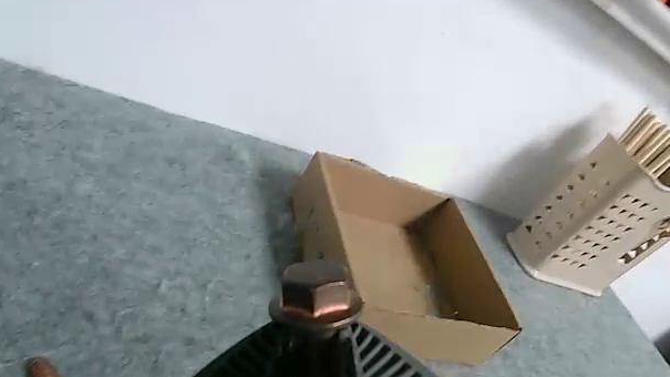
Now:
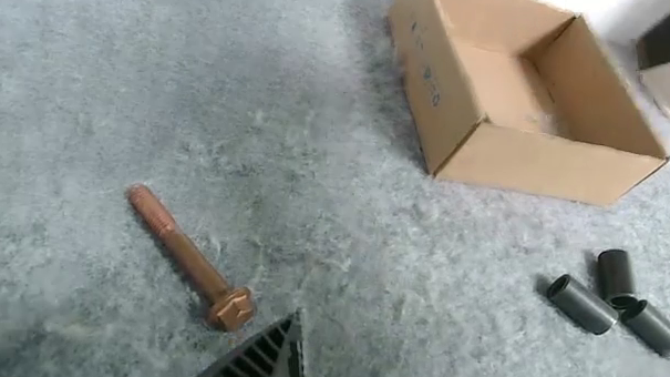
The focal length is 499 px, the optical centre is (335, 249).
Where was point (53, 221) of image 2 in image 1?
out of view
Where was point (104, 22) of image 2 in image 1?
[26, 199]
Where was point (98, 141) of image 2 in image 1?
[4, 314]
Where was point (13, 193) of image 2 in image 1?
out of view
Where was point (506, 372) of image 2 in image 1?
out of view
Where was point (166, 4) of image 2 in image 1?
[88, 182]
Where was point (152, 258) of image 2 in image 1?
out of view
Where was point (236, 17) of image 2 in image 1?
[152, 193]
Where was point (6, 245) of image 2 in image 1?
out of view
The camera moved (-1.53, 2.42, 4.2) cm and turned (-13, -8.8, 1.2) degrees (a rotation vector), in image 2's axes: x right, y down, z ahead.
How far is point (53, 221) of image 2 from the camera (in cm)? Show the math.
Same point in image 1: out of view, so can't triangulate
Estimated depth ≈ 19.7 cm
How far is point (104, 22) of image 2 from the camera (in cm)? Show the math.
Same point in image 1: (26, 199)
Lens distortion: small
With the camera's turn undone = (26, 199) rotated by (13, 8.8, -1.2) degrees = (110, 94)
Disparity in y = 94 - 22 = 72 px
Pixels from centre = 94 - 249 = -155 px
Depth = (focal length * move down - pixels from centre * move ahead) / disparity = (499 * 2.42 - (-155) * 4.2) / 72 = (1207.58 - (-651)) / 72 = 1858.58 / 72 = 25.8 cm
